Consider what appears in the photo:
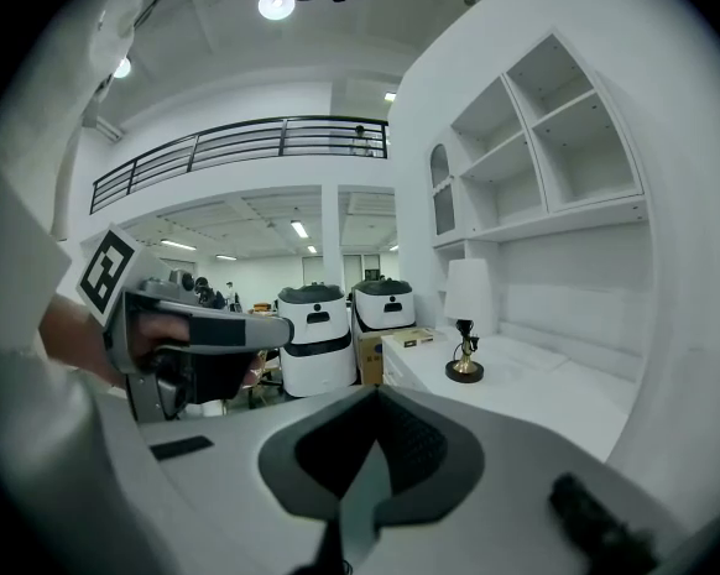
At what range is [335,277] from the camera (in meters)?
2.40

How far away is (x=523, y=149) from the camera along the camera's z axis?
1.538ft

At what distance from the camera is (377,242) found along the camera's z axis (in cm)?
427.9

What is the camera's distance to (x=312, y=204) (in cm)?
350.6

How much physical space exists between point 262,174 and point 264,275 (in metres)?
3.58

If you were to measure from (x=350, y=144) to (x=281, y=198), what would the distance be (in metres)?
1.55

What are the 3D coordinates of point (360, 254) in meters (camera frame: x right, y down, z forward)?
(0.011, -0.832, 4.587)

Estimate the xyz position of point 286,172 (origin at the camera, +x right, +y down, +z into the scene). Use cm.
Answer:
(-104.3, -159.9, 230.1)

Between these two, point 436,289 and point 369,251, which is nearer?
point 436,289

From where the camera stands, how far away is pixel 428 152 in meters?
1.00

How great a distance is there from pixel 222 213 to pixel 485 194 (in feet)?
14.45

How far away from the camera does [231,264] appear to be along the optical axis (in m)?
5.15

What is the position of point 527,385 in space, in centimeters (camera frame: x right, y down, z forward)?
(50.5, 29.8, 39.7)

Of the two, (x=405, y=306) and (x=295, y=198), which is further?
(x=295, y=198)

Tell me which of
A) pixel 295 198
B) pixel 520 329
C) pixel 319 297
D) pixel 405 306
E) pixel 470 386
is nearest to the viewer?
pixel 470 386

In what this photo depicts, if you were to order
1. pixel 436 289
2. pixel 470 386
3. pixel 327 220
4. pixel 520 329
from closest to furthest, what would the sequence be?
pixel 470 386 < pixel 520 329 < pixel 436 289 < pixel 327 220

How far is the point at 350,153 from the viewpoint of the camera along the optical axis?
2.65 meters

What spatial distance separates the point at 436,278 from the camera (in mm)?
1091

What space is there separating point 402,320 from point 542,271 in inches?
46.88

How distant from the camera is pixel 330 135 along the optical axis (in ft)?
8.29

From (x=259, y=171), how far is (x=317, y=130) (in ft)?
3.94

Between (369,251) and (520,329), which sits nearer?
(520,329)

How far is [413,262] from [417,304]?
461 millimetres
